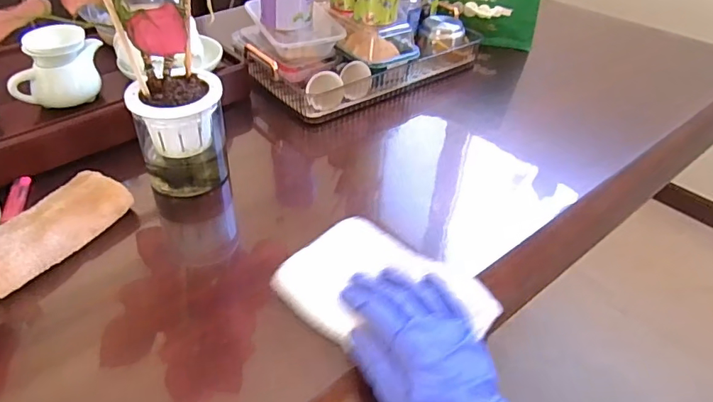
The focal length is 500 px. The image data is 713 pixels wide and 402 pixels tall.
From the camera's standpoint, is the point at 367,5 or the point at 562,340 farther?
the point at 562,340

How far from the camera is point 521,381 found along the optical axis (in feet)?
4.31

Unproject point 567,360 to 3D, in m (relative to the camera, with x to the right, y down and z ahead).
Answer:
(0.483, 0.368, 1.251)

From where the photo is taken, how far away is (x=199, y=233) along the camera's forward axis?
0.63m

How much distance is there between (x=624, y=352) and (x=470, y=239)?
113.4cm

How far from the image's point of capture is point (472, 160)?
2.29 meters

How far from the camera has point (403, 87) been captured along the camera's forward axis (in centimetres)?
78.1

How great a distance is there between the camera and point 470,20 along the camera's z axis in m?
0.92

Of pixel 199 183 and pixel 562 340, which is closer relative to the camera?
pixel 199 183

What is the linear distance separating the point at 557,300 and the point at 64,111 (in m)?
1.14

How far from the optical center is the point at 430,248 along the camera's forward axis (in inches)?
92.86

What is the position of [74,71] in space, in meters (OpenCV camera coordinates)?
(-0.367, -0.169, 0.599)

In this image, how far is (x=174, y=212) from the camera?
1.995 ft

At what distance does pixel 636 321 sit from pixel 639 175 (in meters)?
0.76

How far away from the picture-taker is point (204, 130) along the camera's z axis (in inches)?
21.57

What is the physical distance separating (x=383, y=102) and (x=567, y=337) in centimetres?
80.4

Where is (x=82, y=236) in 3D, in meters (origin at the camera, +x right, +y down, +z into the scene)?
(-0.288, 0.037, 0.493)

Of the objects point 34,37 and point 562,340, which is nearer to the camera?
point 34,37

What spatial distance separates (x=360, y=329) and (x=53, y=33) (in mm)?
517

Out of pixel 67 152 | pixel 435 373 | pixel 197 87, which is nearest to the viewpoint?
pixel 435 373

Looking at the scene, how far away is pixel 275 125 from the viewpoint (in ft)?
2.55

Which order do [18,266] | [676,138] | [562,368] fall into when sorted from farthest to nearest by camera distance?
[562,368] → [676,138] → [18,266]

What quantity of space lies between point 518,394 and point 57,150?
118.3 centimetres
